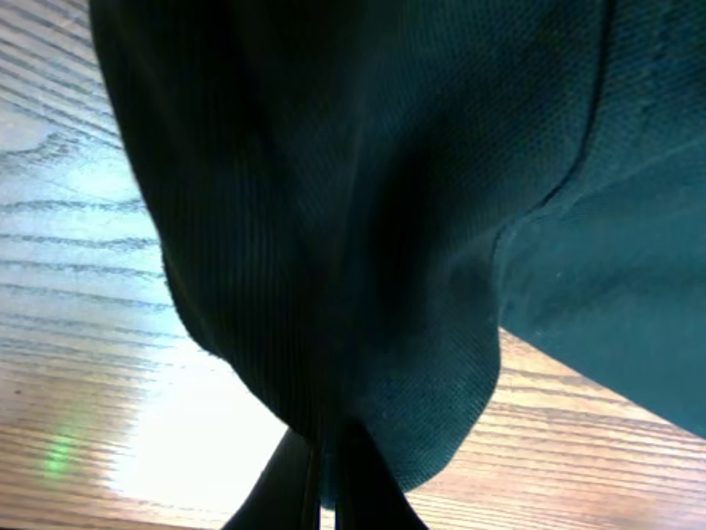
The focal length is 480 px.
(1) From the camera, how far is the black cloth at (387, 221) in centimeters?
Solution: around 12.8 cm
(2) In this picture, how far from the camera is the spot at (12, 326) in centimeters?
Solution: around 13.6 cm
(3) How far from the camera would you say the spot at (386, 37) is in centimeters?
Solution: around 10.2 cm
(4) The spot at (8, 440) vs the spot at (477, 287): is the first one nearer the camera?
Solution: no
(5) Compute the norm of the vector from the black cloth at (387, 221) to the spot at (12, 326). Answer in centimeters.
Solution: around 11.5 cm
